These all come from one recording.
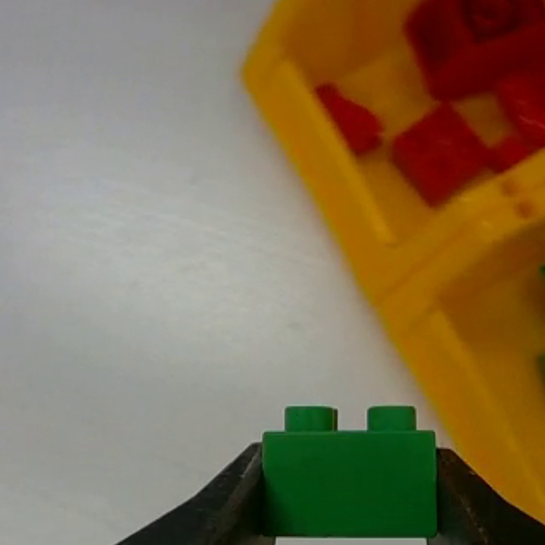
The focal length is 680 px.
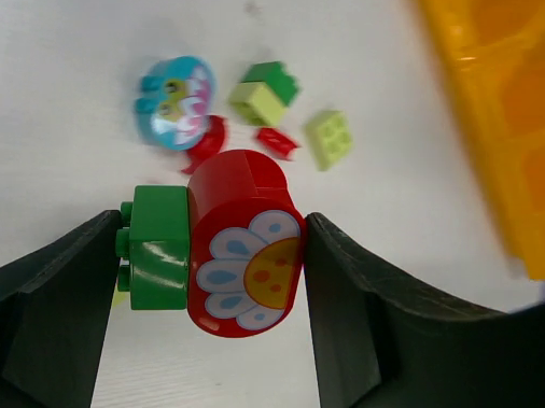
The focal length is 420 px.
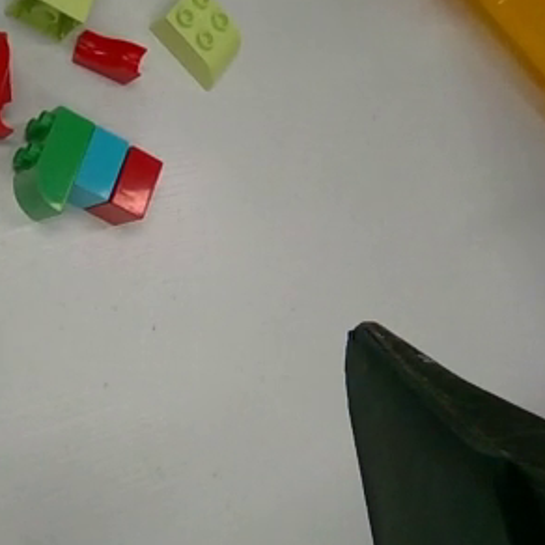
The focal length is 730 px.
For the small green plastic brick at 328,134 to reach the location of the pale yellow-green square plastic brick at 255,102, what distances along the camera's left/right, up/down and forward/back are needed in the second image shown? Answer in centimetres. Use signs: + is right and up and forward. [-7, 2, -6]
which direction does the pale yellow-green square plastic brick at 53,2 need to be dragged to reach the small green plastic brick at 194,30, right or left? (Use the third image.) right
